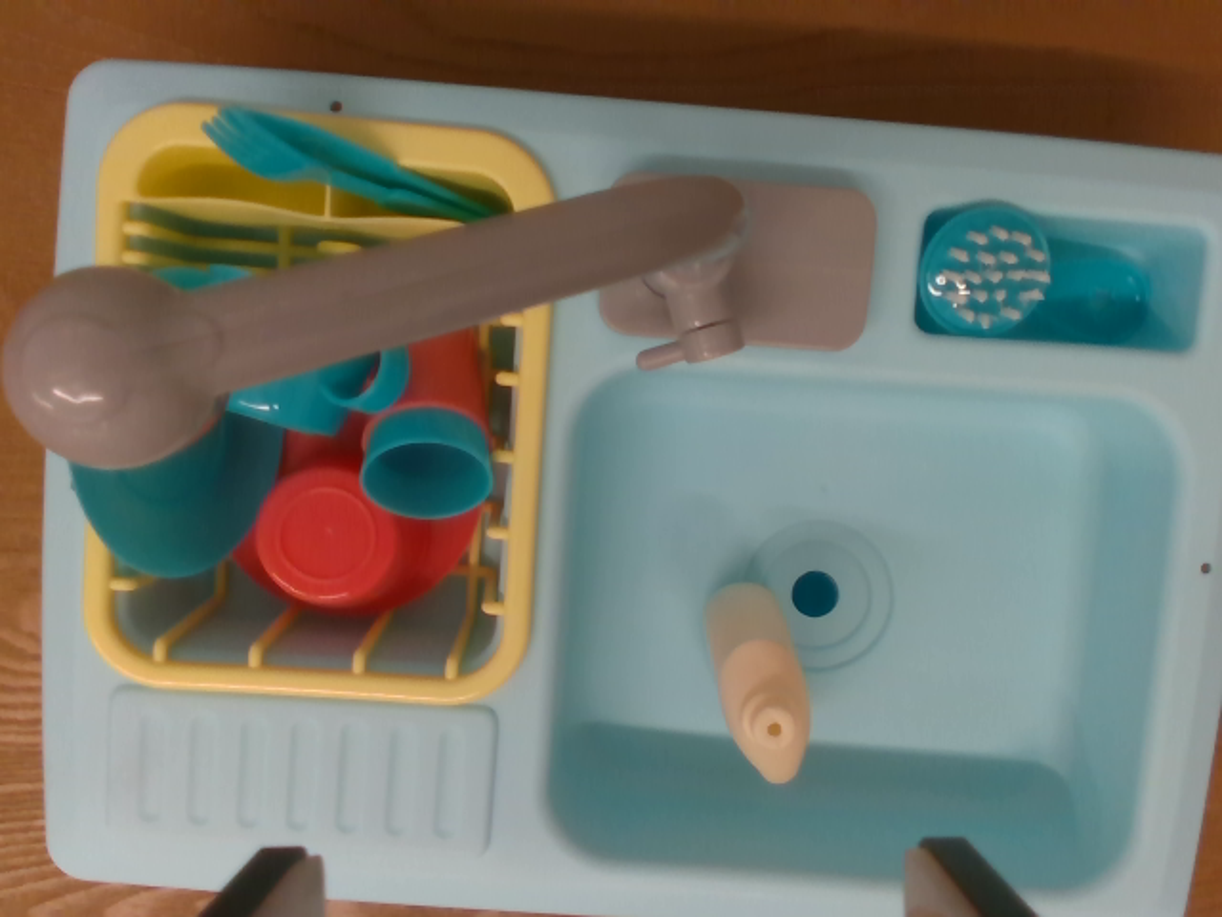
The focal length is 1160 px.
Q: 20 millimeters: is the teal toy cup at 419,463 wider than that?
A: Yes
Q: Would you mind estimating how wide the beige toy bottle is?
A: 27 millimeters
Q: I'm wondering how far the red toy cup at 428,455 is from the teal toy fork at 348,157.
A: 97 millimeters
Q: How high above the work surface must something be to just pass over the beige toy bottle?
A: 133 millimeters
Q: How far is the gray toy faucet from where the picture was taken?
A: 183 millimeters
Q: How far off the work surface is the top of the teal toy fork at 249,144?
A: 121 millimeters
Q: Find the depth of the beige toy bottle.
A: 357 millimeters
